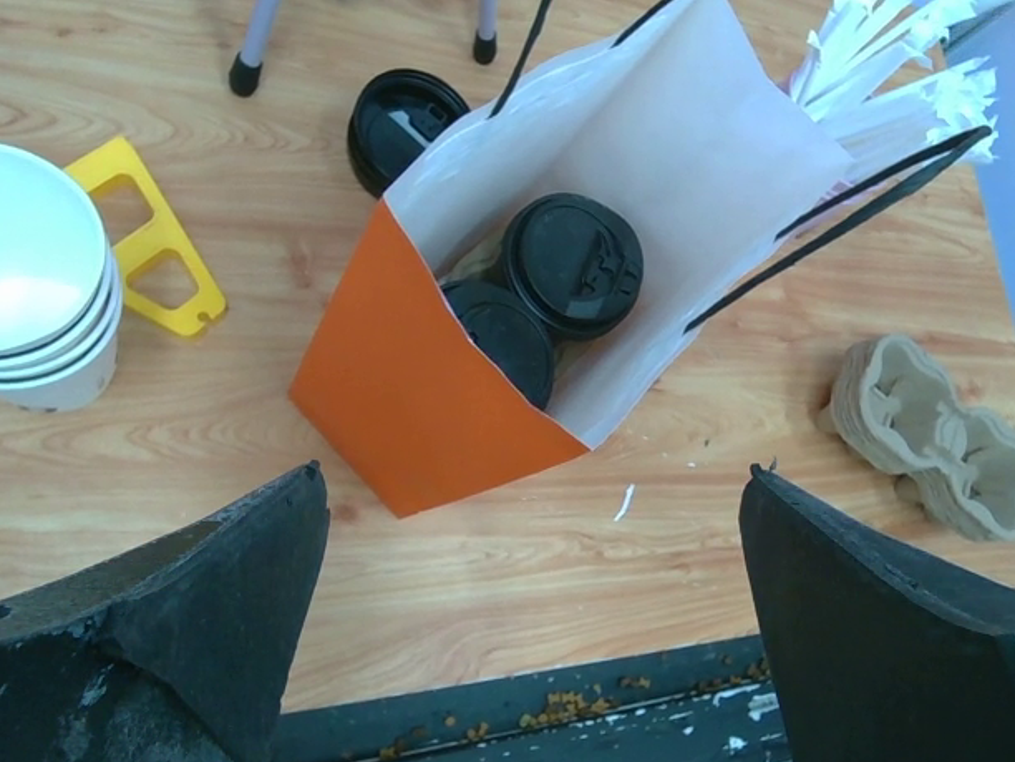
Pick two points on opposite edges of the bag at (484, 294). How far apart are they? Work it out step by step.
Real span ~ 31.6 cm
Endpoints: (322, 434), (758, 61)
Span in the image = sqrt((758 - 322)**2 + (434 - 61)**2) = 574 px
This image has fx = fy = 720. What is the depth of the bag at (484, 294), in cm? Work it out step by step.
Distance from the camera = focal length * real span / span in the image = 720 * 31.6 / 574 = 39.6 cm
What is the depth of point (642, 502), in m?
0.56
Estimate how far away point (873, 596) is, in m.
0.09
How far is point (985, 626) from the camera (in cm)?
7.3
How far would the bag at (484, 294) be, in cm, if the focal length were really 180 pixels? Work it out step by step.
Distance from the camera = focal length * real span / span in the image = 180 * 31.6 / 574 = 9.9 cm
